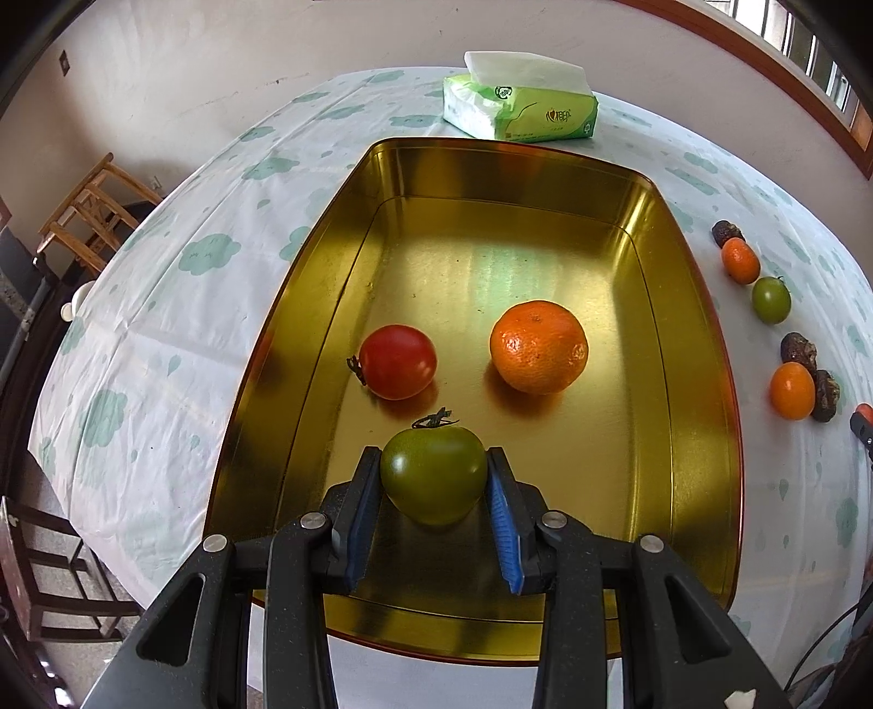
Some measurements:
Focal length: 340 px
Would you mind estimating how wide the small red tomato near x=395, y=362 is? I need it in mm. Looks like 31 millimetres.
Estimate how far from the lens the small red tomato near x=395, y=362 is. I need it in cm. It's roughly 12.8 centimetres from the lens.
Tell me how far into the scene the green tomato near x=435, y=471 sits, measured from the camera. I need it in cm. Maybe 10.1 centimetres.
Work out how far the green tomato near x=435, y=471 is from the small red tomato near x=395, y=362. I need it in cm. Approximately 4.6 centimetres.
